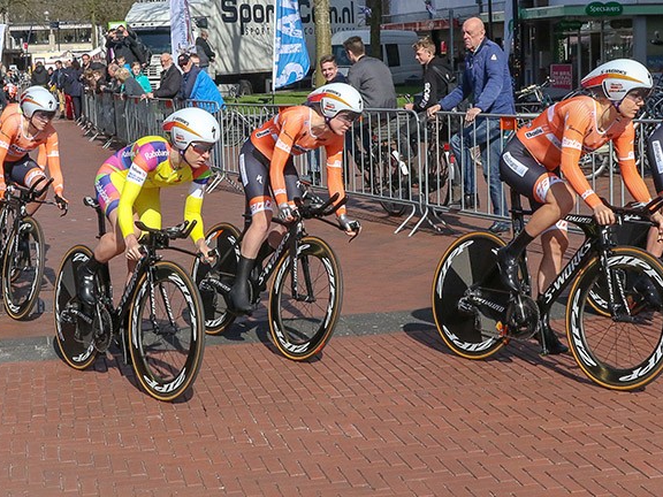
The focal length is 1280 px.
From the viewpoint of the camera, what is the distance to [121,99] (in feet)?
87.7

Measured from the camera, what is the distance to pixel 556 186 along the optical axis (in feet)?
23.6

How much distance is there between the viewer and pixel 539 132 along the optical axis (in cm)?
734

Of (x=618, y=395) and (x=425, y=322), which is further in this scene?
(x=425, y=322)

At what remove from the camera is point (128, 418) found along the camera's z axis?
6.47 metres

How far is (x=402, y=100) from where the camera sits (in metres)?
37.7

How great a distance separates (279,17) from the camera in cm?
2153

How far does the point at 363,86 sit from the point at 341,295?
7060 mm

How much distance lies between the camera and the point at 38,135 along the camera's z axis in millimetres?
9445

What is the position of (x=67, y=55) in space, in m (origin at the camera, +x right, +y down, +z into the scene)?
(-13.87, -10.12, 67.05)

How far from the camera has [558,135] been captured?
7202 millimetres

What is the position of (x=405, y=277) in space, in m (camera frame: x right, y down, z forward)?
(0.60, 0.24, 10.37)

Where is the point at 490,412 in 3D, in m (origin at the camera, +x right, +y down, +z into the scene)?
(0.80, 0.82, 6.39)

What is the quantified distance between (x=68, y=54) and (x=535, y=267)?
56611 millimetres

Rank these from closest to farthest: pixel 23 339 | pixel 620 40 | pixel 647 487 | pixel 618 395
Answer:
pixel 647 487 < pixel 618 395 < pixel 23 339 < pixel 620 40

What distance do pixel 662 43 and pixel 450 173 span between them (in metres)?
40.3

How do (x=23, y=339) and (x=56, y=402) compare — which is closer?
(x=56, y=402)

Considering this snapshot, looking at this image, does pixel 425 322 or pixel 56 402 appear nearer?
pixel 56 402

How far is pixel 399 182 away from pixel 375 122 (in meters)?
0.80

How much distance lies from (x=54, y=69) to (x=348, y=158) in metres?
38.9

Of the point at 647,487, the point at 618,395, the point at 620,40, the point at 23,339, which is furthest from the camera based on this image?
the point at 620,40

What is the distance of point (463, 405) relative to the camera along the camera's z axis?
258 inches

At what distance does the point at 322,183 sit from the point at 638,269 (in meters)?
9.16
